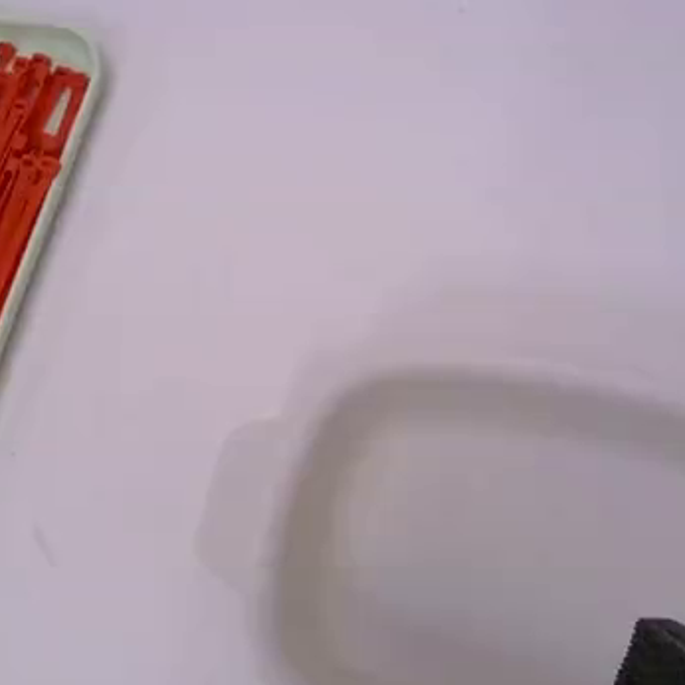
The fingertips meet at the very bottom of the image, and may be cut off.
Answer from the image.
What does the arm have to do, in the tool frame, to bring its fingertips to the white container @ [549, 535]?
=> right: 11.2 cm, down: 10.8 cm, forward: 17.1 cm
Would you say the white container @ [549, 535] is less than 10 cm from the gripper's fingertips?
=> no
